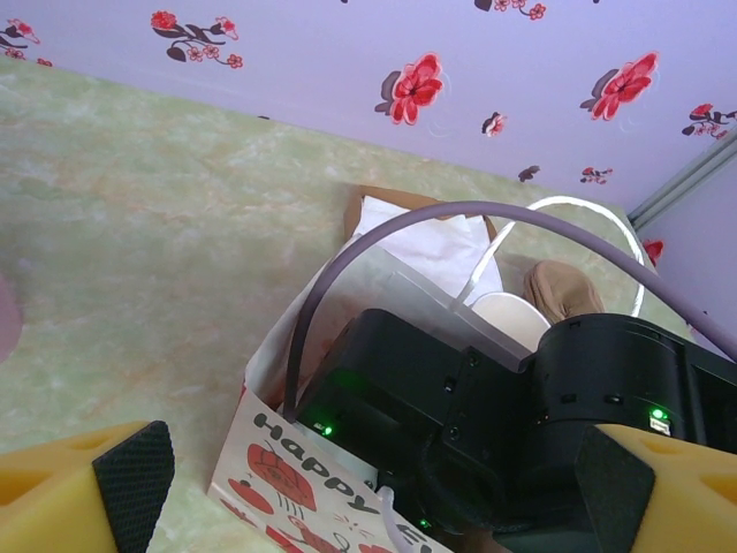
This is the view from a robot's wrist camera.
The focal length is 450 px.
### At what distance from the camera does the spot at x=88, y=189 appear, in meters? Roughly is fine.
0.51 m

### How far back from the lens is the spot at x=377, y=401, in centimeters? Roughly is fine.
18 cm

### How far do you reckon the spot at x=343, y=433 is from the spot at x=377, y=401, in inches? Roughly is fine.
1 in

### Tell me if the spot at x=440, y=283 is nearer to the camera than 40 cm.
no

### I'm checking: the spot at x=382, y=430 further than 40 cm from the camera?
no

